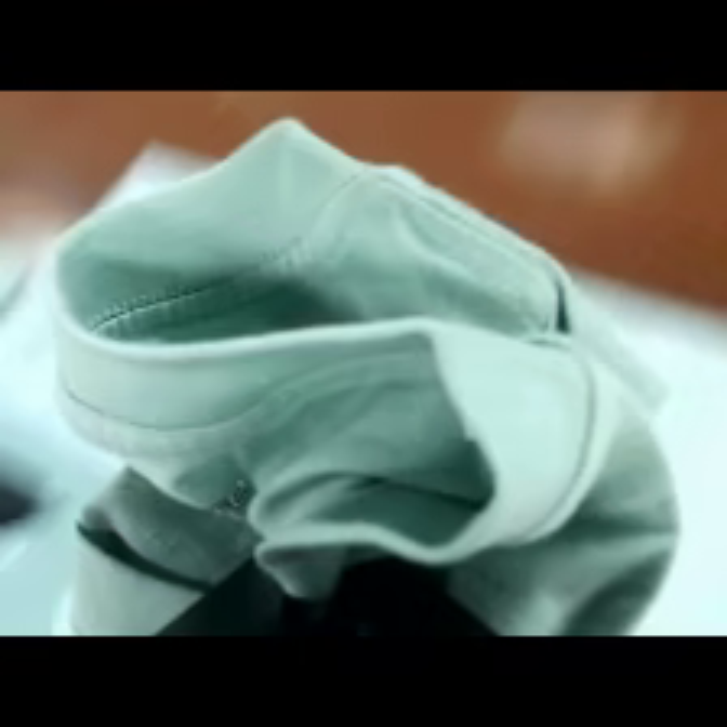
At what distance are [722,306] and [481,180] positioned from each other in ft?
0.79

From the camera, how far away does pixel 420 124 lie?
71.1 centimetres

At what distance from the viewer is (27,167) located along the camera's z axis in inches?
32.51

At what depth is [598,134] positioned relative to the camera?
0.66 meters

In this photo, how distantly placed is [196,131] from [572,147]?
379 millimetres

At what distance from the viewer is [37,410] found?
666mm

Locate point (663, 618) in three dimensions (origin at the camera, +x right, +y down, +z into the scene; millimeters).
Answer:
(240, 148, 516)

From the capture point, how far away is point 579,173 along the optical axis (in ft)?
2.23

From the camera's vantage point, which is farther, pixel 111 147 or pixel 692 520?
pixel 111 147

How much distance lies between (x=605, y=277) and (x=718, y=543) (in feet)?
0.81

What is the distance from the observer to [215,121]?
775mm

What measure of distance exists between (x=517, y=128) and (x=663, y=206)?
0.15 meters

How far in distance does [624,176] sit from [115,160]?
519 mm

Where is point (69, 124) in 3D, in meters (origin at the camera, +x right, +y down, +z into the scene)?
(-0.267, -0.304, 0.811)

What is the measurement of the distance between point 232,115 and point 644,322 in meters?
0.45

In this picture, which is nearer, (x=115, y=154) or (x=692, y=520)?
(x=692, y=520)

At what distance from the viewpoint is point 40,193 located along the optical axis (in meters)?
0.81

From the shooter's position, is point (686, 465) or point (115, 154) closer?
point (686, 465)

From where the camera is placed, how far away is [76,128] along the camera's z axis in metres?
0.81

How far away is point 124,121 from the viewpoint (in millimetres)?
801

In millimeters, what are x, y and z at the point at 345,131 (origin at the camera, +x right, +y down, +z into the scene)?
(30, -270, 737)
